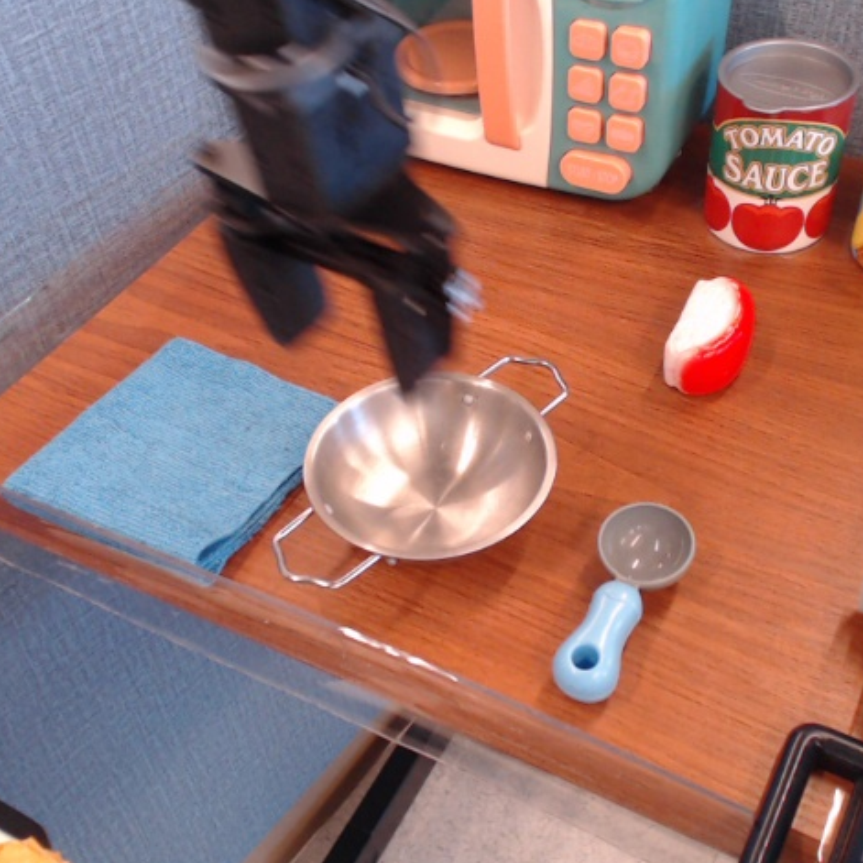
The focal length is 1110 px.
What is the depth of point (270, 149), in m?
0.315
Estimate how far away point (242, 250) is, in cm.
35.5
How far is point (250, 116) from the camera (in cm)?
31.0
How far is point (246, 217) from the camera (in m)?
0.353
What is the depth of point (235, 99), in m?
0.309
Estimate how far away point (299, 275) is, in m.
0.377
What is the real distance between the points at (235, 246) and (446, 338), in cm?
7.3
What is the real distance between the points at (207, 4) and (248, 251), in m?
0.087
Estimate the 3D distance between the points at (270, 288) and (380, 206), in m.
0.065
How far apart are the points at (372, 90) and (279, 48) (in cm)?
3.5
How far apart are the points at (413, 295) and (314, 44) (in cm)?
7.3
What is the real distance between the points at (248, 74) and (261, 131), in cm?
2.2
